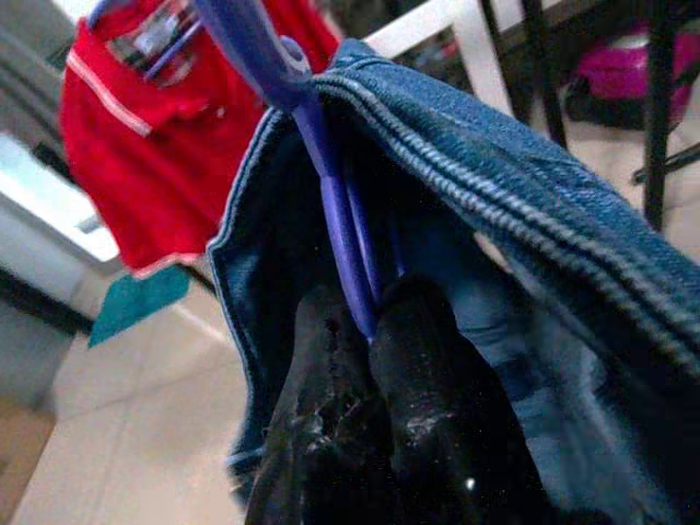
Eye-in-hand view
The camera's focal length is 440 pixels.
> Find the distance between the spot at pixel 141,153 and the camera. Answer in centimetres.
52.4 cm
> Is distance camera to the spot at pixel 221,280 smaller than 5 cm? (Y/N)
N
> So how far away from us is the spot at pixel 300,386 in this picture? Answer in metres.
0.065 m
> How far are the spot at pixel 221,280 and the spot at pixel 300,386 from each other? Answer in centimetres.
5.6 cm
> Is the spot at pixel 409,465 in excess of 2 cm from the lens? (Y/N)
Y
